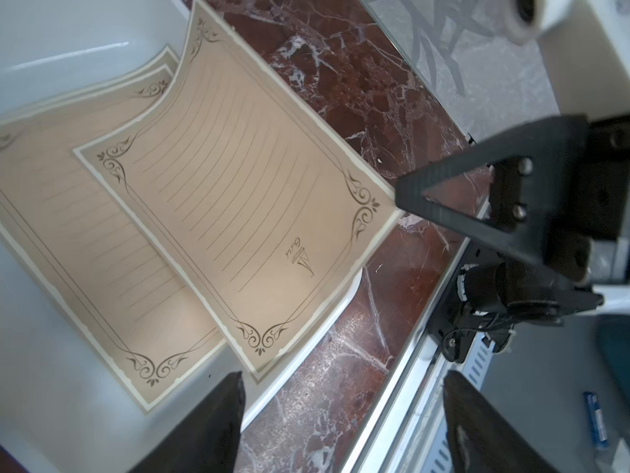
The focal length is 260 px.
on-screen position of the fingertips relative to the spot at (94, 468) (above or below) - Above.
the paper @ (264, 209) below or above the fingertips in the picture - Above.
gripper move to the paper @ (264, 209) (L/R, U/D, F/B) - 66 millimeters to the left, 6 millimeters up and 145 millimeters forward.
